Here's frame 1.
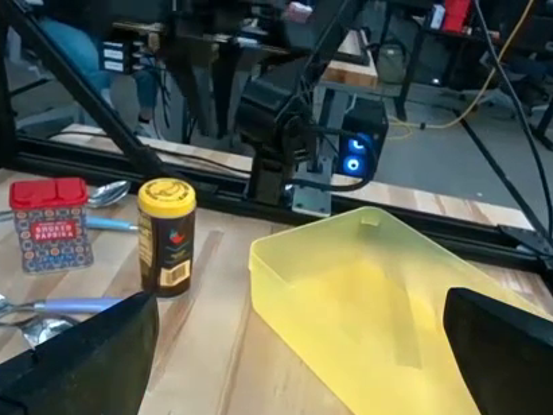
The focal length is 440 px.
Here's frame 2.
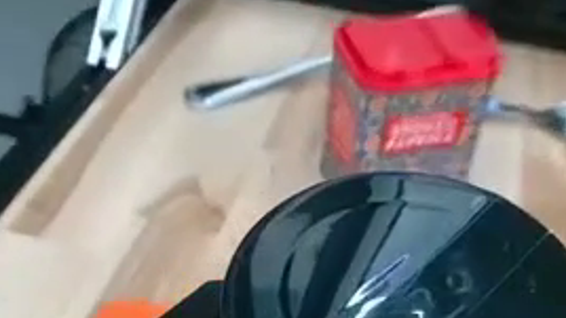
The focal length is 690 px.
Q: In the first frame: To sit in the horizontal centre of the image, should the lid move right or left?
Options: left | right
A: right
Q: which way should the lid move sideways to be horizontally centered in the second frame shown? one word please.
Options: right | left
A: left
